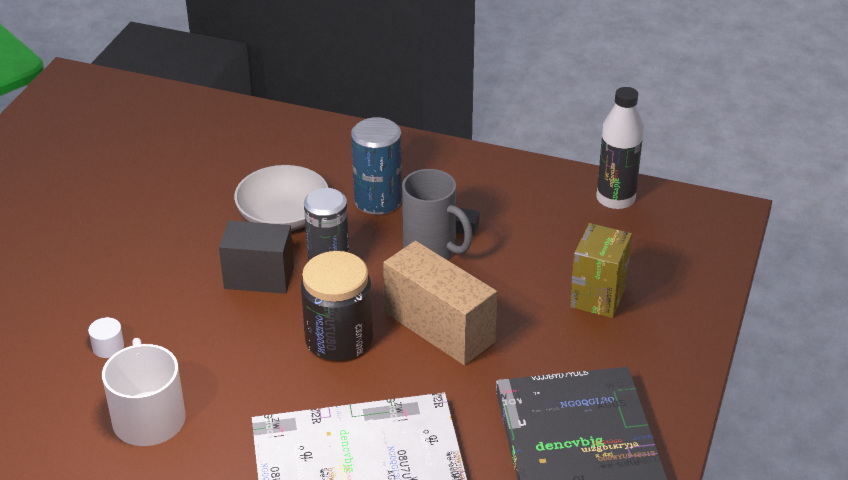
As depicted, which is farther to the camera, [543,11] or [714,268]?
[543,11]

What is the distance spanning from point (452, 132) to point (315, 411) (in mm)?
1558

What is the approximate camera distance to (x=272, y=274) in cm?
182.7

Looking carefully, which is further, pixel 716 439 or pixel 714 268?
pixel 716 439

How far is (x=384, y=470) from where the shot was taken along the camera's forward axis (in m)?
1.597

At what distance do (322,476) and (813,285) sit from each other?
174.0cm

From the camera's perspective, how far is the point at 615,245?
5.829 feet

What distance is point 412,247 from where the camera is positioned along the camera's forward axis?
178.2cm

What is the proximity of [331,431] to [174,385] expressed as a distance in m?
0.185

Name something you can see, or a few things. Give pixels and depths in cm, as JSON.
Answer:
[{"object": "box", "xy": [440, 302], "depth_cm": 171.6}, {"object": "bowl", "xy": [277, 194], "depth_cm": 199.1}]

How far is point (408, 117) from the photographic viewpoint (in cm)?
291.1

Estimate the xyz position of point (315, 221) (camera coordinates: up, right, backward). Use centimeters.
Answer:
(2.3, -13.4, -177.1)

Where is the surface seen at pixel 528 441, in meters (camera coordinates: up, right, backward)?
(-0.228, 0.118, -1.626)

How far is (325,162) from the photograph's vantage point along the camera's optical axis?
6.752ft

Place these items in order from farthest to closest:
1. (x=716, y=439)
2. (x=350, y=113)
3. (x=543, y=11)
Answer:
1. (x=543, y=11)
2. (x=350, y=113)
3. (x=716, y=439)

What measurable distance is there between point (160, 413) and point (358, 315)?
259 mm

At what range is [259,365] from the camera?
5.733 feet

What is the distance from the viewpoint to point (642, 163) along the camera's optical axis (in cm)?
337.4
